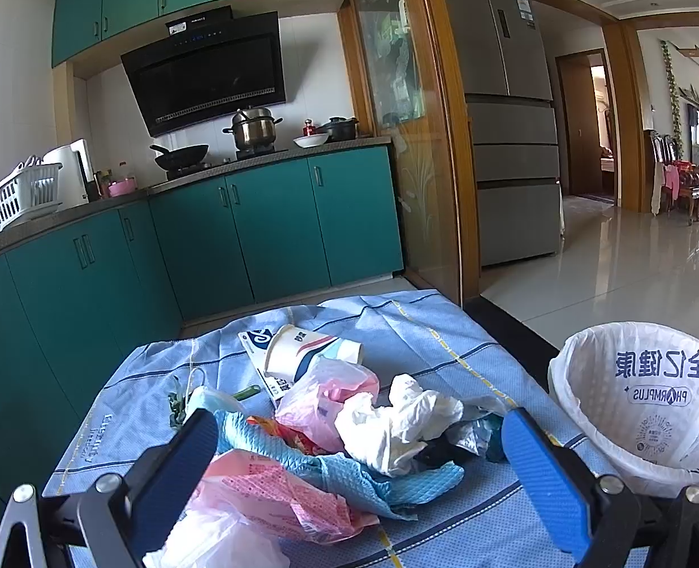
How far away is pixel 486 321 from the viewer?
1.360 meters

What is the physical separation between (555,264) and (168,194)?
2197 millimetres

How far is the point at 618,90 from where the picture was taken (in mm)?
2658

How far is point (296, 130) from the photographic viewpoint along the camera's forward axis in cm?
204.7

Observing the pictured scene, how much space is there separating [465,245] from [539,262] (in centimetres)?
87.1

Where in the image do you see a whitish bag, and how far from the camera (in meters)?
(226, 558), 0.134 meters

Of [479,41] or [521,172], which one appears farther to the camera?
[521,172]

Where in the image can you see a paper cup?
(311, 352)

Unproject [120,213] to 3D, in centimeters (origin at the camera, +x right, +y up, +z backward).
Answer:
(-93.6, 30.7, -118.3)

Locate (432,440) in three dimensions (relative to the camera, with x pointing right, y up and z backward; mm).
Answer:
(61, -114, -232)

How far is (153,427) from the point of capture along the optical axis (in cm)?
32.4

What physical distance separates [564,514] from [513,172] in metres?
2.001

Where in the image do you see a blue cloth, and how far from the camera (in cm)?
(464, 561), 15.7 cm

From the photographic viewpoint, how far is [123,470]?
0.854 ft

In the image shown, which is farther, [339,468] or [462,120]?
[462,120]

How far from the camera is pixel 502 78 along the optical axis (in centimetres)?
153.2

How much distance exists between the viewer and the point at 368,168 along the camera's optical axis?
5.687ft

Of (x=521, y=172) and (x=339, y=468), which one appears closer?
(x=339, y=468)

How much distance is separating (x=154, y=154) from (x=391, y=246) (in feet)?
5.204

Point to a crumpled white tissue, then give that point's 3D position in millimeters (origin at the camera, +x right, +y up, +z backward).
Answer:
(396, 420), at (30, -88, -214)

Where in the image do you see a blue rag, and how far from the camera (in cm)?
(373, 473), 20.5 cm

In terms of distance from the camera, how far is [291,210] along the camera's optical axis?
1.713 meters
